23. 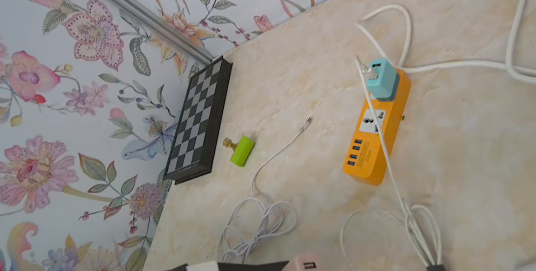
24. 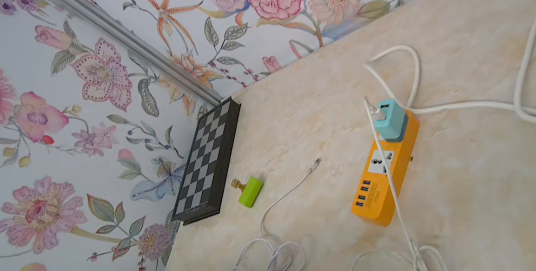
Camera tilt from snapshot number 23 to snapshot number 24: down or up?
up
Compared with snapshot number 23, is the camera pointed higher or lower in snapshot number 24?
higher
